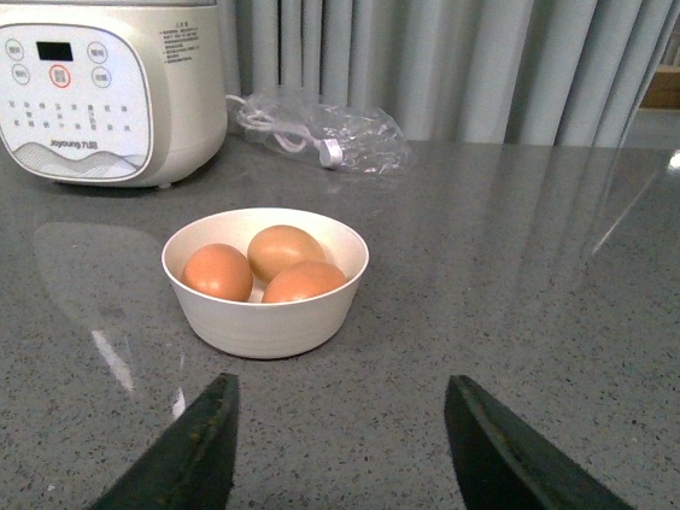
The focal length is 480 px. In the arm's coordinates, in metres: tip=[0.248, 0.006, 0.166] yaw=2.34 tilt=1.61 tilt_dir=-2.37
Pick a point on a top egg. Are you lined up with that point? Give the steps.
Top egg: pixel (279, 246)
Where the gripper would land if lowered straight down: below the picture
Offset right in the picture ≈ -0.020 m
Offset up in the picture ≈ 0.191 m
Picture right, in the arm's axes = (cos(yaw), sin(yaw)) = (cos(2.34), sin(2.34)) = (-0.696, 0.718)
Picture up, in the arm's axes = (-sin(yaw), cos(yaw)) = (-0.718, -0.696)
Move = offset right × picture right + offset up × picture up = -0.020 × (-0.696, 0.718) + 0.191 × (-0.718, -0.696) = (-0.123, -0.147) m
Target = tip + move = (0.248, 0.006) + (-0.123, -0.147) = (0.125, -0.141) m
Distance to move = √((-0.123)² + (-0.147)²) = 0.192 m
Lined up (within 0.02 m)? 0.192 ≥ 0.02, so no
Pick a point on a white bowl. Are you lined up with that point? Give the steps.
White bowl: pixel (250, 328)
Where the gripper would land if lowered straight down: below the picture
Offset right in the picture ≈ -0.032 m
Offset up in the picture ≈ 0.123 m
Picture right, in the arm's axes = (cos(yaw), sin(yaw)) = (cos(2.34), sin(2.34)) = (-0.696, 0.718)
Picture up, in the arm's axes = (-sin(yaw), cos(yaw)) = (-0.718, -0.696)
Move = offset right × picture right + offset up × picture up = -0.032 × (-0.696, 0.718) + 0.123 × (-0.718, -0.696) = (-0.066, -0.109) m
Target = tip + move = (0.248, 0.006) + (-0.066, -0.109) = (0.182, -0.103) m
Distance to move = √((-0.066)² + (-0.109)²) = 0.127 m
Lined up (within 0.02 m)? 0.127 ≥ 0.02, so no
